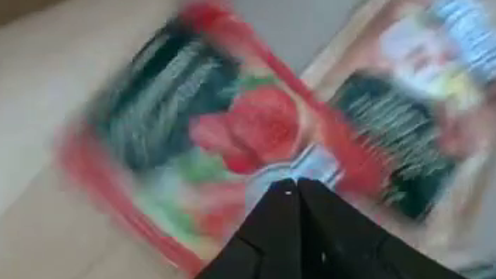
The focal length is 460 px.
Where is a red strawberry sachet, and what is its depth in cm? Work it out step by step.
Pixel: (206, 126)
Edges: (142, 236), (297, 81)
Size in pixels = √((297 - 142)² + (236 - 81)²) = 219 px
Actual size ≈ 6.2 cm
Distance = focal length × actual size / size in pixels = 460 × 6.2 / 219 = 13.0 cm
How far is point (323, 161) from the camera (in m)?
0.134
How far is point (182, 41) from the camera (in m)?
0.131
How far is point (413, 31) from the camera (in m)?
0.146
